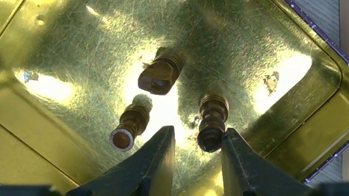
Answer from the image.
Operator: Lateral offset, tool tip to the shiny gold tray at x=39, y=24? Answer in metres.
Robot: Approximately 0.091 m left.
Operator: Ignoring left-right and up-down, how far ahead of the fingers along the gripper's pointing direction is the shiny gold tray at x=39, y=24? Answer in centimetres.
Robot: About 6.9 cm.
